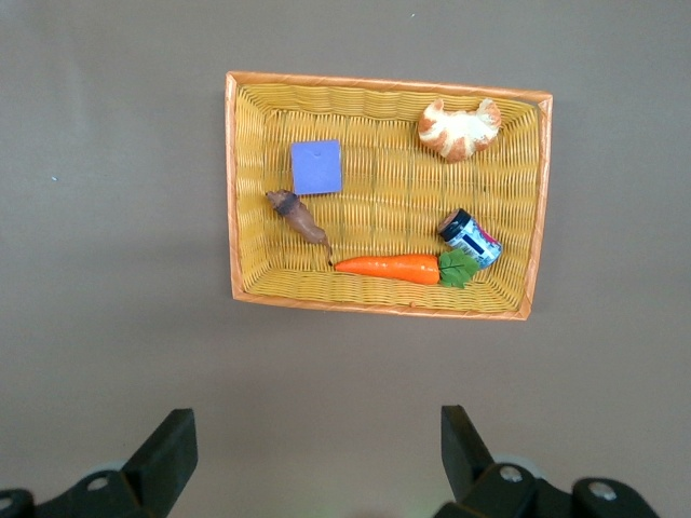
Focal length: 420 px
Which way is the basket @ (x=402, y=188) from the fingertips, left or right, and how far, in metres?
Around 0.090 metres right.
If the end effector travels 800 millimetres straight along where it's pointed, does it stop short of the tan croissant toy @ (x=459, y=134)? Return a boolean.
false
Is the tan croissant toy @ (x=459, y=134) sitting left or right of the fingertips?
right
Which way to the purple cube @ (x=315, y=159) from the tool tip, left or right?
I'd say left.
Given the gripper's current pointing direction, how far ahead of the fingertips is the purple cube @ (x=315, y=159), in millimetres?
Around 365 millimetres to go.
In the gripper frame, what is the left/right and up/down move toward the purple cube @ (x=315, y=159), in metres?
It's 0.025 metres left and 0.142 metres up.
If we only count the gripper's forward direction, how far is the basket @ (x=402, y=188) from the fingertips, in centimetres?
About 42.7 centimetres, forward only.
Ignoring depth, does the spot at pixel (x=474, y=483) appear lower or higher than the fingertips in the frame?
The spot at pixel (x=474, y=483) is lower in the frame.
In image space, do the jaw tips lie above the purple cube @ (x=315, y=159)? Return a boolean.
False.
